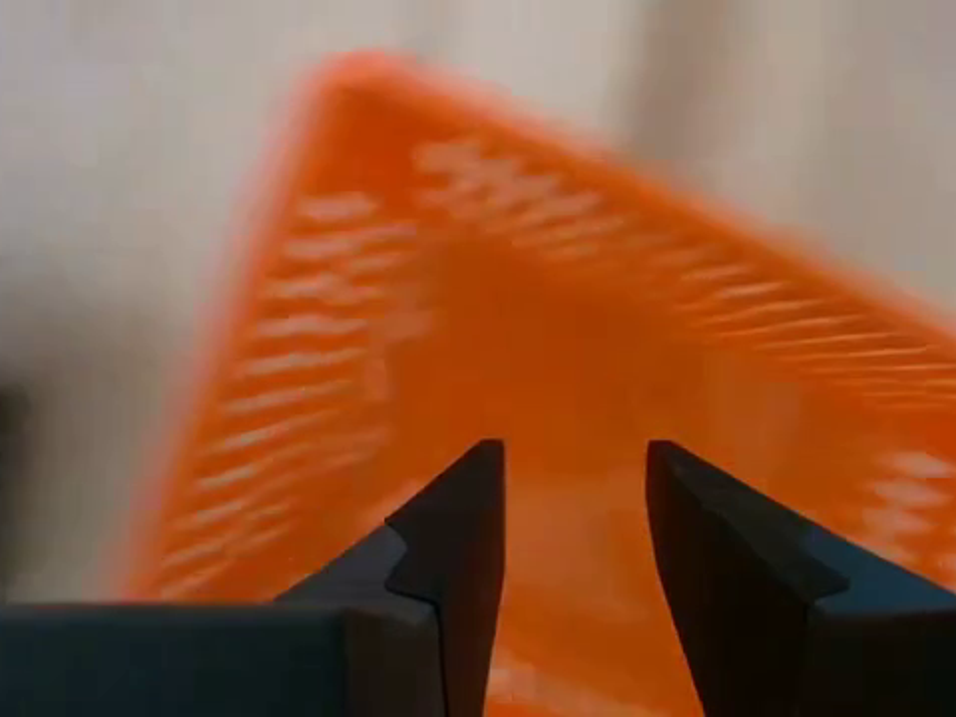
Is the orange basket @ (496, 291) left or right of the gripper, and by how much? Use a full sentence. Taken left-right from the claw, the orange basket @ (496, 291) is located 1.5 centimetres to the left.
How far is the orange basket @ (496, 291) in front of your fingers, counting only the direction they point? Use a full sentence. The along-axis distance from the fingertips to the orange basket @ (496, 291) works out to 5.6 centimetres.
